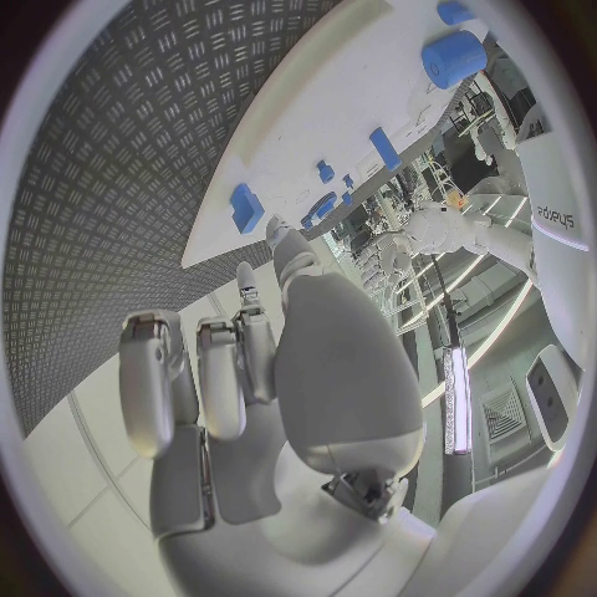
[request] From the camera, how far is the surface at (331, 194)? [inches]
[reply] Approximately 10.7 inches
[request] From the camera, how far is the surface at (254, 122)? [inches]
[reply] Approximately 2.7 inches
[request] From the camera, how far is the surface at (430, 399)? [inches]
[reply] Approximately 48.4 inches
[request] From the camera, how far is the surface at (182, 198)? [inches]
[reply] Approximately 3.5 inches
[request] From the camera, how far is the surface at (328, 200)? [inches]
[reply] Approximately 10.9 inches
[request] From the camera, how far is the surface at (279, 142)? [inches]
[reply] Approximately 3.4 inches
